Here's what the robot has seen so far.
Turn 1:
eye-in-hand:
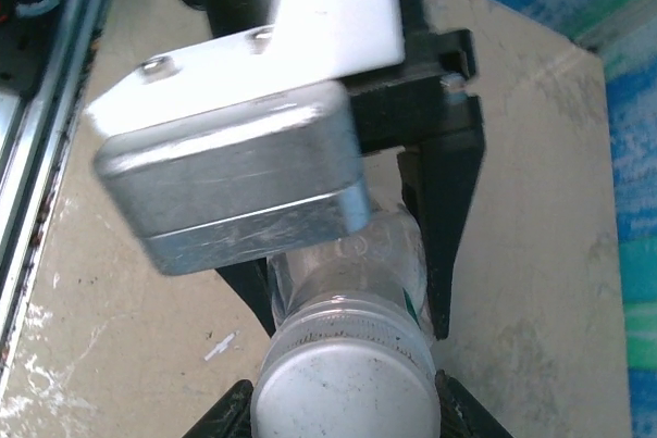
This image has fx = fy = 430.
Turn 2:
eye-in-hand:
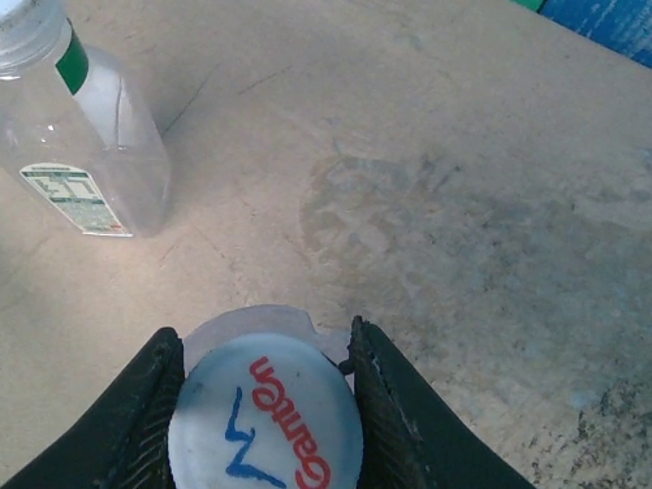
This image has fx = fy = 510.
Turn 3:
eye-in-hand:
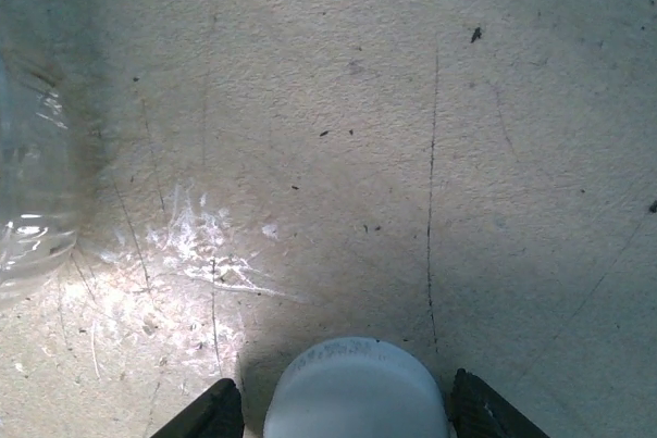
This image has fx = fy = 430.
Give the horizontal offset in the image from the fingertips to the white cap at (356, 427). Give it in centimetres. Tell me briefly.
Should be 0.2 centimeters right.
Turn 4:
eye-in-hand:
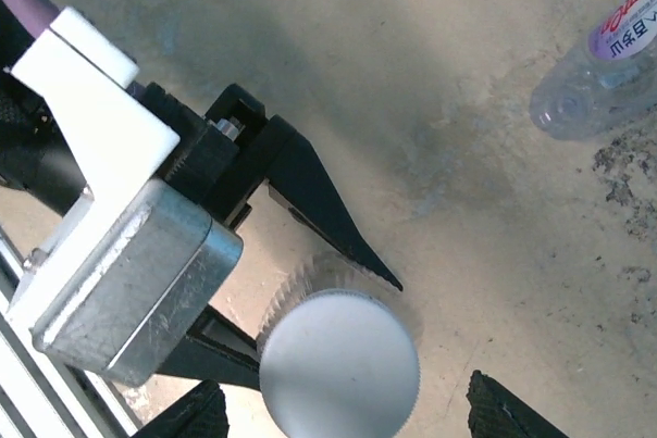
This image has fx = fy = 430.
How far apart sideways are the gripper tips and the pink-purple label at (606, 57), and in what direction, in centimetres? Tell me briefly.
Should be 13.0 centimeters right.
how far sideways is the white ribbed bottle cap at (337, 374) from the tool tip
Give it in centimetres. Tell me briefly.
Maybe 0.2 centimeters left.
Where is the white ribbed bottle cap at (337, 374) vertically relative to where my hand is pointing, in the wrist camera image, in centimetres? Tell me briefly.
Target offset 0.7 centimeters up.
